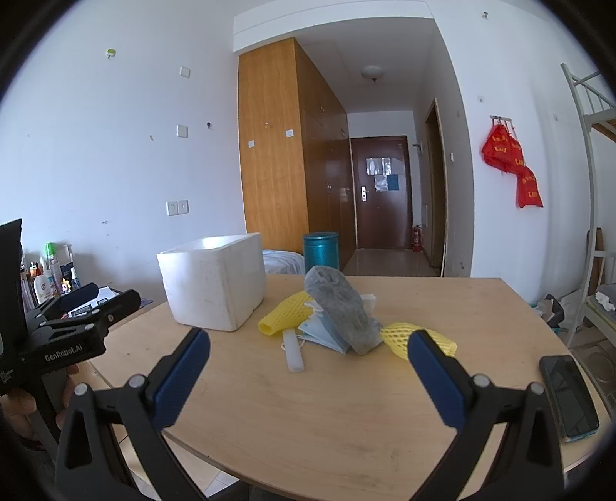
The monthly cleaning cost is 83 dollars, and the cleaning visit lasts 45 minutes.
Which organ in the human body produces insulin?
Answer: Insulin is produced by the pancreas.
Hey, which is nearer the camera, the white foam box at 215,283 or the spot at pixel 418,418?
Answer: The closer one is the spot at pixel 418,418.
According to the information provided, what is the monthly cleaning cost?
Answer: The monthly cleaning cost is 83 dollars.
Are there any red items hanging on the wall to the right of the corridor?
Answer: Yes, red items are hanging from hooks on that wall.
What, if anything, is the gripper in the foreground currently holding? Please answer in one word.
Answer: Nothing
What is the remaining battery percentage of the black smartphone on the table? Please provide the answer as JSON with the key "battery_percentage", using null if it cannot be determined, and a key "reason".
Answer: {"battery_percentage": null, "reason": "The battery level cannot be determined from the photo."}
